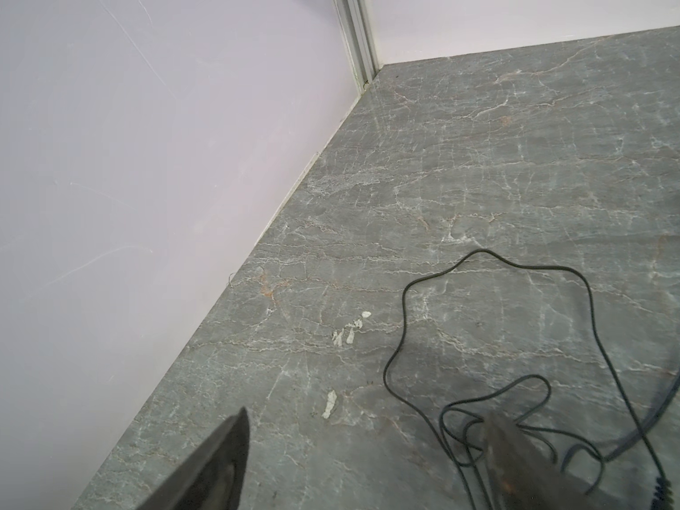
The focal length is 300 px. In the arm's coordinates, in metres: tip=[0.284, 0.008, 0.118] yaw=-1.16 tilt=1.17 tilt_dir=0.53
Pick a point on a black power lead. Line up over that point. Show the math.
Black power lead: at (472, 451)
Going straight down, the gripper lands at: (407, 479)
Offset right in the picture ≈ 0.040 m
Offset up in the picture ≈ 0.011 m
Picture right, in the arm's axes = (cos(yaw), sin(yaw)) = (cos(-1.16), sin(-1.16)) = (0.399, -0.917)
Picture up, in the arm's axes = (-sin(yaw), cos(yaw)) = (0.917, 0.399)
Move = offset right * picture right + offset up * picture up = 0.040 * (0.399, -0.917) + 0.011 * (0.917, 0.399) = (0.026, -0.032) m
Goal = tip + move = (0.284, 0.008) + (0.026, -0.032) = (0.310, -0.024) m
Distance to move = sqrt(0.026^2 + (-0.032)^2) = 0.041 m
Lined up before the move (within 0.02 m)? 0.041 >= 0.02, so no
